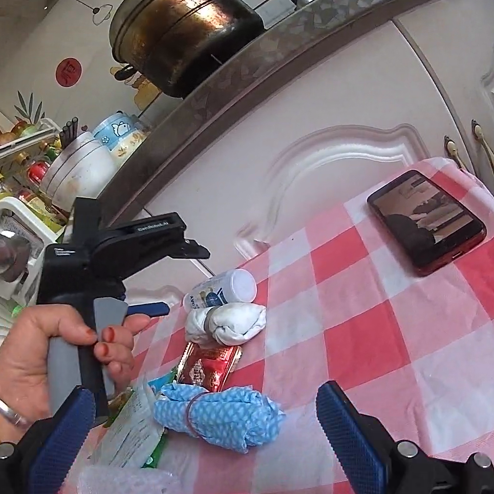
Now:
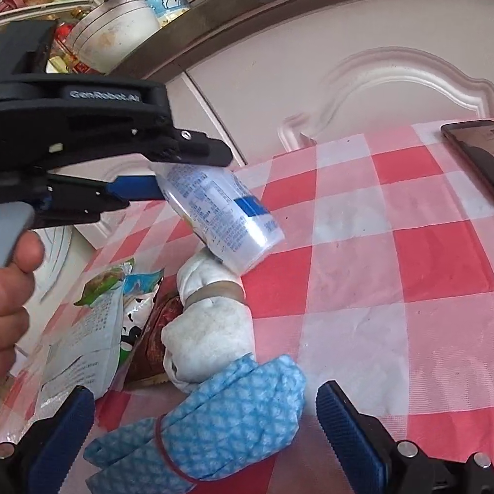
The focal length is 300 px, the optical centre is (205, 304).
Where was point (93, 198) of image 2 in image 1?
moved
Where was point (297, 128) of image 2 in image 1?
[250, 236]
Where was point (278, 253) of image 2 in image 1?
[240, 369]
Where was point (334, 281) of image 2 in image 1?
[280, 386]
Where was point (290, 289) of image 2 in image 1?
hidden
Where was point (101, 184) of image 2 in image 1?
moved
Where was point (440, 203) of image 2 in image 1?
[364, 288]
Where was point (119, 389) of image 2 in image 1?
hidden
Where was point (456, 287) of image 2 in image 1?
[373, 370]
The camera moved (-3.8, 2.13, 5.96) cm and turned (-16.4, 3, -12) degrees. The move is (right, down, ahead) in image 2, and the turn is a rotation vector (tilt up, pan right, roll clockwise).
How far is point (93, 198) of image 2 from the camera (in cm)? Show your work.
Same point in image 1: it moved, so can't triangulate
Estimated depth ≈ 17.6 cm
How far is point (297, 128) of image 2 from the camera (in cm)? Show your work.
Same point in image 1: (250, 236)
Lens distortion: too large to triangulate
Estimated depth ≈ 29.7 cm
